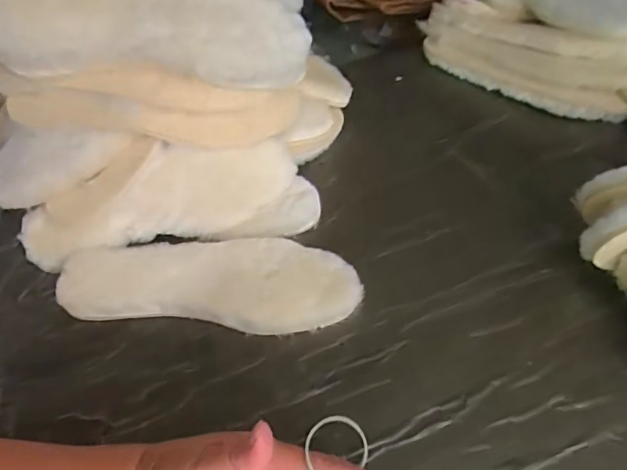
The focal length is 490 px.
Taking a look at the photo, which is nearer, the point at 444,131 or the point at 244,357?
the point at 244,357

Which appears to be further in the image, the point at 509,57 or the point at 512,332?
the point at 509,57

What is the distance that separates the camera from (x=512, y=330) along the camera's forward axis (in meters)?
0.432

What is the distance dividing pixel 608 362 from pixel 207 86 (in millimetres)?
421

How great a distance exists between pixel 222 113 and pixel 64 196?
0.558 feet

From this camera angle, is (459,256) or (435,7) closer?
(459,256)

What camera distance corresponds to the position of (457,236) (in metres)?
0.497

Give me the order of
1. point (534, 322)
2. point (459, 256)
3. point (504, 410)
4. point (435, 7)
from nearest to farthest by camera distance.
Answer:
1. point (504, 410)
2. point (534, 322)
3. point (459, 256)
4. point (435, 7)

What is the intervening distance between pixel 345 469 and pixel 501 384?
166 mm

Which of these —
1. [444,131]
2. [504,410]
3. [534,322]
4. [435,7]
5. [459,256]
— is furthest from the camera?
[435,7]

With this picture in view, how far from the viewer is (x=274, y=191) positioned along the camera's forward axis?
1.655 feet

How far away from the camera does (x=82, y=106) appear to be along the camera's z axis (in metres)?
0.442

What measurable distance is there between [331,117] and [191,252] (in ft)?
0.750

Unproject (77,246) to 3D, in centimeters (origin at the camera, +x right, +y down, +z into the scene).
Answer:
(-23.4, 1.1, 48.1)

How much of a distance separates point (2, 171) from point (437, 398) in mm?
448

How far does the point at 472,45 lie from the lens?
0.615 m

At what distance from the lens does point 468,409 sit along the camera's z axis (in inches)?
15.51

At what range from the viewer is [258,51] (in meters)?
0.436

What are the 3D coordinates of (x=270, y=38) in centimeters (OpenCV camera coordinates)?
(-3.9, -17.8, 44.1)

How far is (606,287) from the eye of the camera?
0.441 metres

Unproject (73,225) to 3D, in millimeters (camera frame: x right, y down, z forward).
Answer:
(-235, -10, 476)

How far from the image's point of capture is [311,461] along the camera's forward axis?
310 mm

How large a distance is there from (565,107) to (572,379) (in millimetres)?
331
